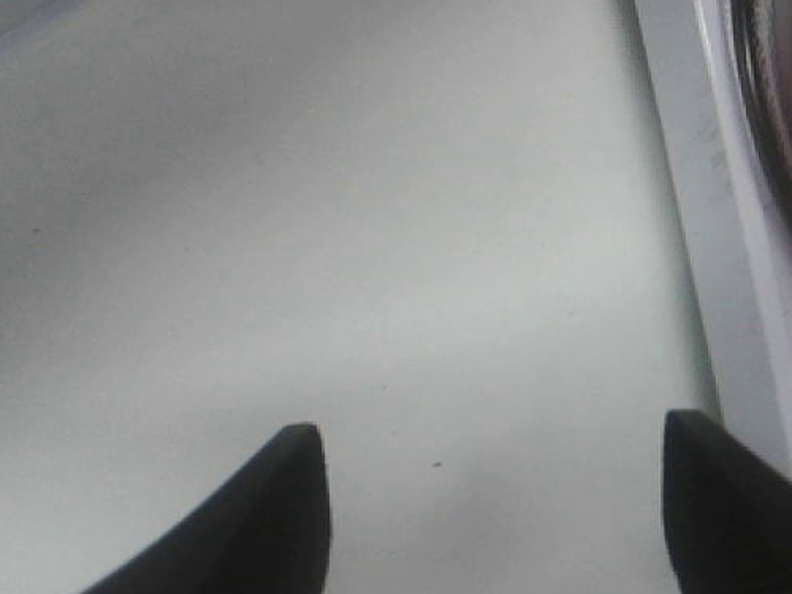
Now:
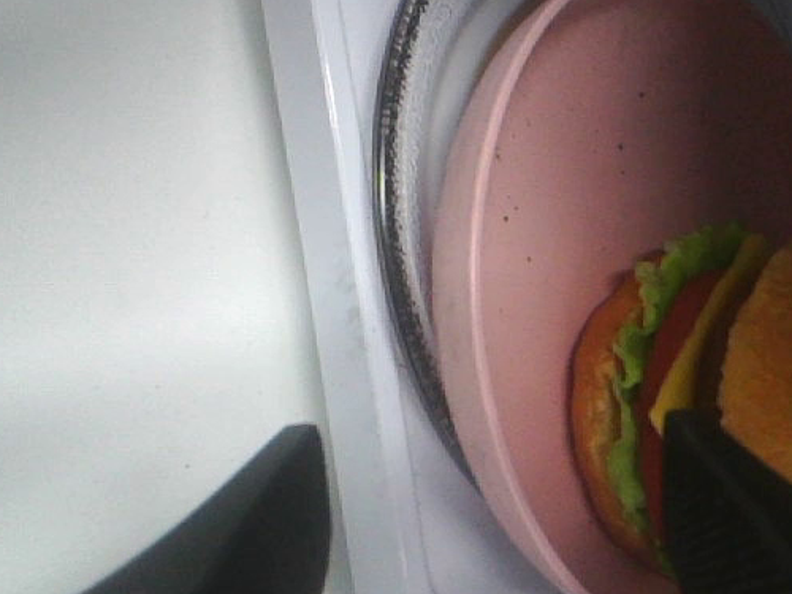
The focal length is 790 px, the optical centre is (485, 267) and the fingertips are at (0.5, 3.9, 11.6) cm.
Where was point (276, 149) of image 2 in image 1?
[626, 24]
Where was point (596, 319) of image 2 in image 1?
out of view
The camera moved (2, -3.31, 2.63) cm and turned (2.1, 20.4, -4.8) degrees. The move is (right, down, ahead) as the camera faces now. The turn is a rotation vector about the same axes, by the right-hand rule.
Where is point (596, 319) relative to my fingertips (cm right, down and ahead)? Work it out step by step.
In image 1: out of view, so can't triangulate
Depth ~ 25.2 cm
Right of the camera = (x - centre x) * depth / focal length = (596 - 485) * 25.2 / 790 = 3.5 cm
Down from the camera = (y - centre y) * depth / focal length = (319 - 267) * 25.2 / 790 = 1.7 cm
From the fingertips = (right, down, depth) - fingertips = (3.5, 1.7, 25.2) - (0.5, 3.9, 11.6) = (3.0, -2.2, 13.6) cm
Between the fingers? no
